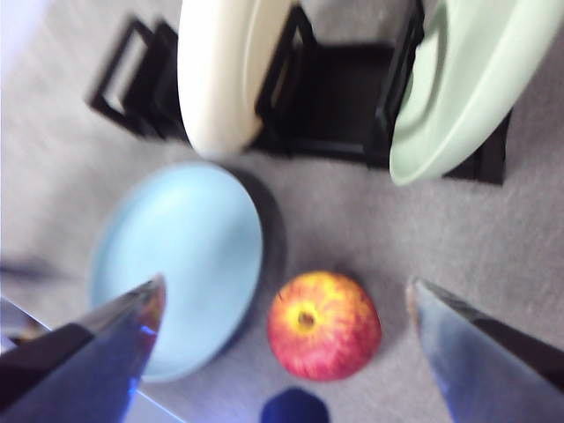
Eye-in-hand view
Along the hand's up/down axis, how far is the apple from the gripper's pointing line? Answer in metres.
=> Down by 0.079 metres.
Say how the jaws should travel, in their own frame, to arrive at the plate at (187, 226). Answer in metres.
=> Left by 0.102 metres, down by 0.088 metres, forward by 0.253 metres.
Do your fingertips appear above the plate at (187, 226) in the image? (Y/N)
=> N.
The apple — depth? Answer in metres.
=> About 0.243 metres.
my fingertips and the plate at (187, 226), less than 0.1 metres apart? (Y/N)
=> N.
